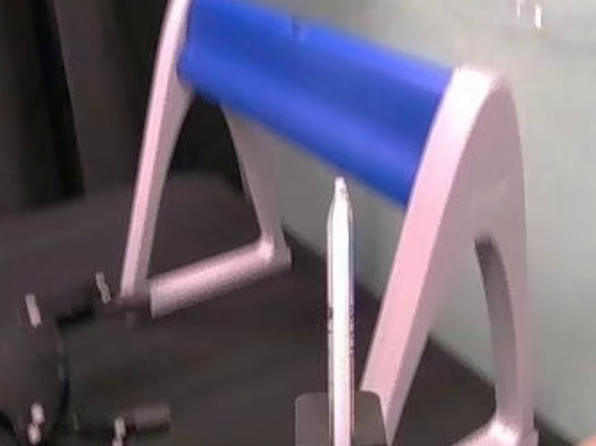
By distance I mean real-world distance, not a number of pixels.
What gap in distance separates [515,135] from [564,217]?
0.472 meters

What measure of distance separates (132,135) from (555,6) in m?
0.571

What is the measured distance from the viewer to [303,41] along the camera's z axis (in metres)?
0.393

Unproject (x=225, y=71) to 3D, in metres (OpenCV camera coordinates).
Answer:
(-0.049, -0.103, 0.468)

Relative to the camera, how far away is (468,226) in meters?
0.329

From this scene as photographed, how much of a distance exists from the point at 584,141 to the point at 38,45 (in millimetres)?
737

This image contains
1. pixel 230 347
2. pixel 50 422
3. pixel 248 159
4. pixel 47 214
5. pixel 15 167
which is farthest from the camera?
pixel 15 167

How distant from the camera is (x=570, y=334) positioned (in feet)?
2.637

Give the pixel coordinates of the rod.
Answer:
(335, 310)

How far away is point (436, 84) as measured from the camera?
317 millimetres

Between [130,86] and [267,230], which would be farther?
[130,86]

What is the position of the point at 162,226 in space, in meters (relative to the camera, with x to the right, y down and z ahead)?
(-0.140, 0.003, 0.730)

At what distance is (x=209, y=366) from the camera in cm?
54.6

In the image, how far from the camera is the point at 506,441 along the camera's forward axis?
1.493 feet

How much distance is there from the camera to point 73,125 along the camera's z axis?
3.455ft

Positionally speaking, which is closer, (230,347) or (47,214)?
(230,347)

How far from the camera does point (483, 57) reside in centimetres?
77.8

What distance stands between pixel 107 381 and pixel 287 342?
0.460 feet
